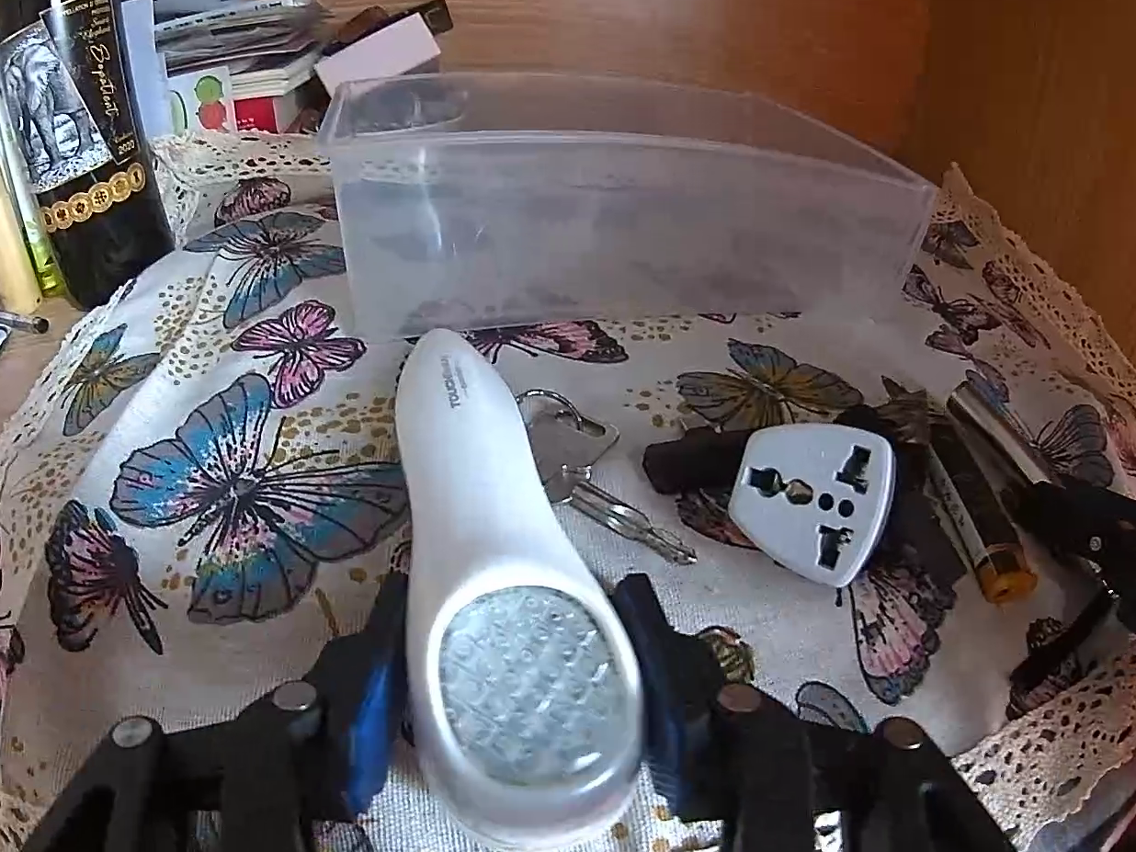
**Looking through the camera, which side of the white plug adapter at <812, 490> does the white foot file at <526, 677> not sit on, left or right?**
right

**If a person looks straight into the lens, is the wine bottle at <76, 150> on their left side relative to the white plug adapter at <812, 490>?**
no

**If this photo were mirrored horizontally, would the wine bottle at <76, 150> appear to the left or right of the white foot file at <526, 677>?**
right

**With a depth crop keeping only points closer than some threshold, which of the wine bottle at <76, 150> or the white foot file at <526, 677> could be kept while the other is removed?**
the white foot file

